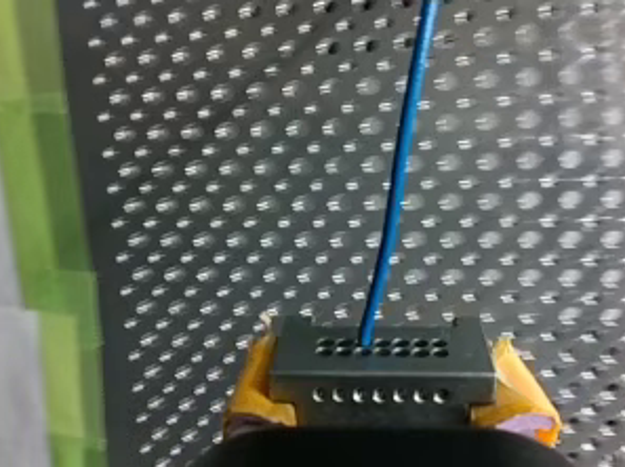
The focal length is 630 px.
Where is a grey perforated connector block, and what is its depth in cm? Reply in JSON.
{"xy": [409, 381], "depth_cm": 11.3}
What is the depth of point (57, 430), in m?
0.402
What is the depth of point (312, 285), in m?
0.351
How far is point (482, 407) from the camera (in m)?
0.115
